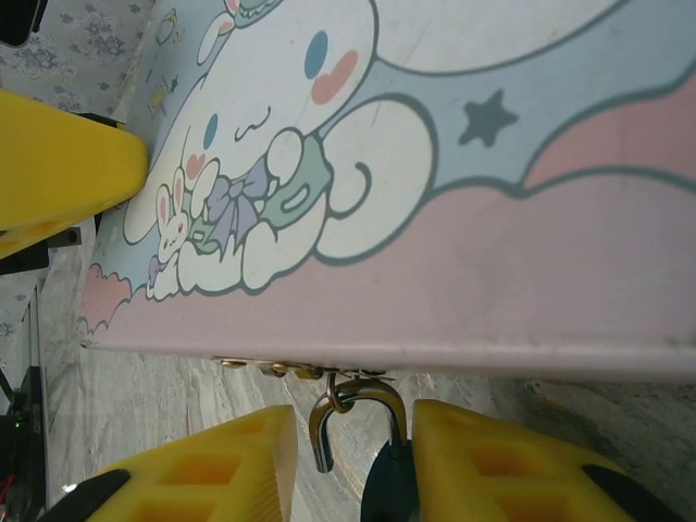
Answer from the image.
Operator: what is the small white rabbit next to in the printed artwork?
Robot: It's next to the big white long-eared character with the purple bow.
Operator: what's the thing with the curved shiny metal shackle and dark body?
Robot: It's a padlock, with its shackle open.
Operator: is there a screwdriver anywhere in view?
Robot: No, none visible.
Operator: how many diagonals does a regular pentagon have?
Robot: A regular pentagon has five diagonals.
Operator: What lateral correction lines the TCP up with the tin at 468,272? A rough figure will do.
Robot: Roughly 1 centimetre to the right for the tin at 468,272.
